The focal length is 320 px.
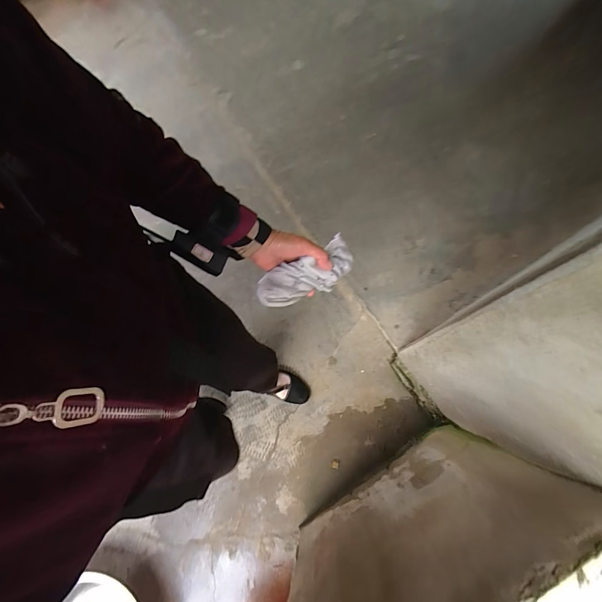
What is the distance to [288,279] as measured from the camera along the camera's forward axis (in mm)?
458

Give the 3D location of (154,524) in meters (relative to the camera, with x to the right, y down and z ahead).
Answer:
(-0.479, 0.730, 1.035)

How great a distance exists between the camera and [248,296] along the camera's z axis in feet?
3.909

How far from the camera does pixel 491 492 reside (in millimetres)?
601

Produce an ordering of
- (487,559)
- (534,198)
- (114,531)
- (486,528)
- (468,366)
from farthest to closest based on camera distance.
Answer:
(534,198) > (114,531) > (468,366) > (486,528) > (487,559)

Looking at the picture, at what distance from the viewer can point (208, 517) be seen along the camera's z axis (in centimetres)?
103.7

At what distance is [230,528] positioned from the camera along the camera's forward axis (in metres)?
1.028

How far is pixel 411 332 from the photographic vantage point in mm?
1106

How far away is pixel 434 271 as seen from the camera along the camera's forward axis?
1.178m

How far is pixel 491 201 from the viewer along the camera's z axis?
124.5 centimetres

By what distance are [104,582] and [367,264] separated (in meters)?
1.293

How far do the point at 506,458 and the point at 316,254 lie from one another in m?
0.620

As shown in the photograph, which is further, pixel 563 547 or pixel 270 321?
pixel 270 321

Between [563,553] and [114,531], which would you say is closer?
[563,553]

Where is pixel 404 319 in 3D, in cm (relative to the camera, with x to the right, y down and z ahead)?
(36.4, 6.6, 111.4)

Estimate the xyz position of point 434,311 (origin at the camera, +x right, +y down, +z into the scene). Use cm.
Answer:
(46.9, 3.6, 111.2)

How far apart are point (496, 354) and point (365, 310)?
64.0 centimetres

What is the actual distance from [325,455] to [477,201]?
1117mm

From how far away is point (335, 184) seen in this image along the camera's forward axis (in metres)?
1.270

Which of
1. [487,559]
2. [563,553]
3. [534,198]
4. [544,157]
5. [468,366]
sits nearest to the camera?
[563,553]

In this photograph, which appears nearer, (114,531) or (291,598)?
(291,598)

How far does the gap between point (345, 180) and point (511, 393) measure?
3.274ft

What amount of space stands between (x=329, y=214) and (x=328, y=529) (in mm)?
1049
